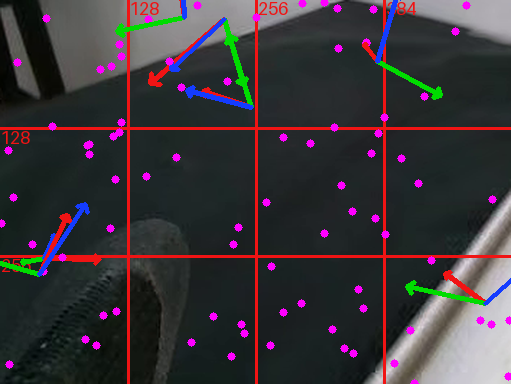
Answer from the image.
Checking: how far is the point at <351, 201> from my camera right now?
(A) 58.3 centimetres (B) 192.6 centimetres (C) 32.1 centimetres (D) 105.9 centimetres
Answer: C
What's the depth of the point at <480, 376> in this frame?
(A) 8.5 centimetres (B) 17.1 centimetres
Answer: B
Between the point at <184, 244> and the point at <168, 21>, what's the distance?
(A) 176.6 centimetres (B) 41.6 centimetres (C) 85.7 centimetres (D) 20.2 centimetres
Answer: C
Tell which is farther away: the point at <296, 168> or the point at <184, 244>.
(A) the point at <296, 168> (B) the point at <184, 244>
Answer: A
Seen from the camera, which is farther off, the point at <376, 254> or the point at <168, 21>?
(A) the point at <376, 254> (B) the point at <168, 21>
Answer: B
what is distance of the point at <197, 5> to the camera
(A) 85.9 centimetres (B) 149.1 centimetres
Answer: A
